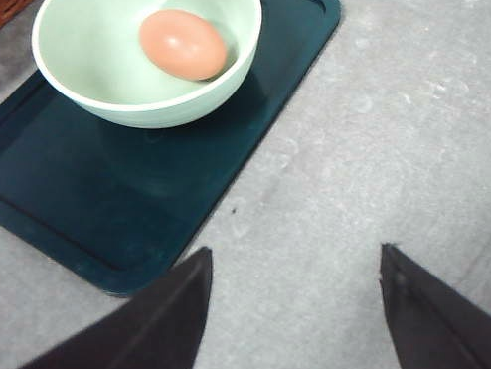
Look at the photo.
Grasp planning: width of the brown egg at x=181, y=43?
Around 4.0 cm
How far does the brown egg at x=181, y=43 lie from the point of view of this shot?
Around 28.1 cm
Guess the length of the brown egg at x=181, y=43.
Around 5.8 cm
